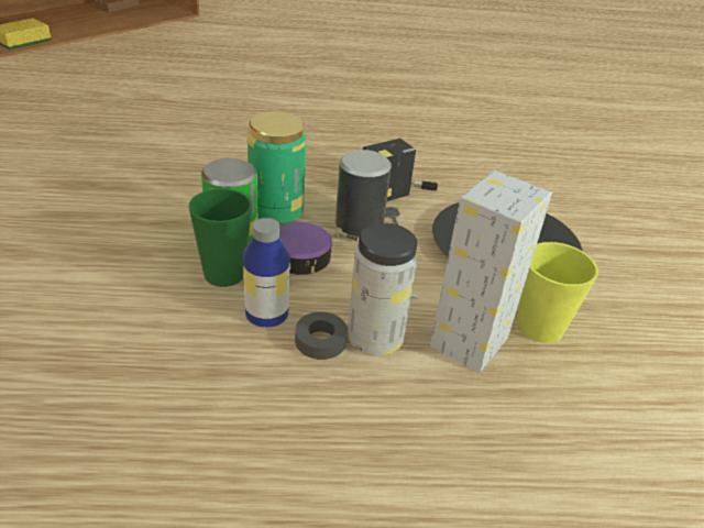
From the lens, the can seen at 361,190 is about 905 mm away.
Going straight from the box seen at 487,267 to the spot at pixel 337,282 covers 253 mm.
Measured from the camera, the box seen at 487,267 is 678 mm away.
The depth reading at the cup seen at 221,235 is 786 mm.
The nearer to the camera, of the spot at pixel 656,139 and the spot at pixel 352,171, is the spot at pixel 352,171.
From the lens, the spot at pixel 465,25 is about 1814 mm away.
